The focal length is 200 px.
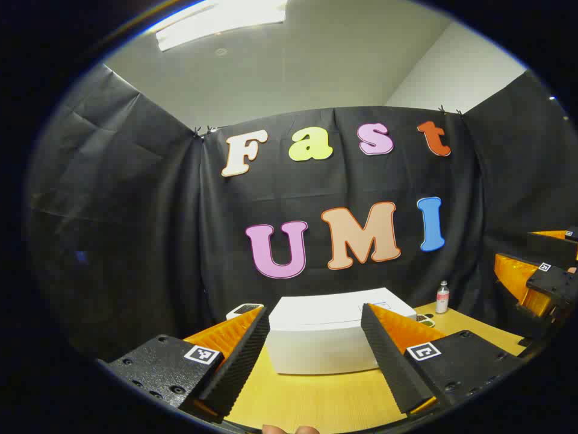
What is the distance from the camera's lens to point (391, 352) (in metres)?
0.062

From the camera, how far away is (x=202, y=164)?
989 mm

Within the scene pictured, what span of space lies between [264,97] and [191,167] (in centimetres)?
84.6

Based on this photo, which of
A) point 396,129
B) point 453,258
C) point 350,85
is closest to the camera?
point 453,258

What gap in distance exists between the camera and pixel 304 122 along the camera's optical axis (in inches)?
37.38

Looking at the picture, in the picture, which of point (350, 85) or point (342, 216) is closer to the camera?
point (342, 216)

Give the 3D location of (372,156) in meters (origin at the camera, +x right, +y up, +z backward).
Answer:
(0.410, 0.347, -0.848)

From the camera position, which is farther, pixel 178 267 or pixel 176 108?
pixel 176 108

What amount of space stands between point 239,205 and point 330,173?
479mm

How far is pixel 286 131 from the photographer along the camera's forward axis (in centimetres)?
95.7

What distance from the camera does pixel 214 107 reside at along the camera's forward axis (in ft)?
4.074

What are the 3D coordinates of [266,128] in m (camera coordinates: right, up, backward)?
(-0.139, 0.564, -0.979)

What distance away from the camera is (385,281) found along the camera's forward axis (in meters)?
0.750

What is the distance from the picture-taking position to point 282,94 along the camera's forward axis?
1210 mm

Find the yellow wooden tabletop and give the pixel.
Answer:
(316, 400)

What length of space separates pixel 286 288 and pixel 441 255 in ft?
2.587

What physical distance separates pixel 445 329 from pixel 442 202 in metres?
0.694

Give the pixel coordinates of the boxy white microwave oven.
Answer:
(328, 337)

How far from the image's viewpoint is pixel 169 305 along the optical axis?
65.7cm
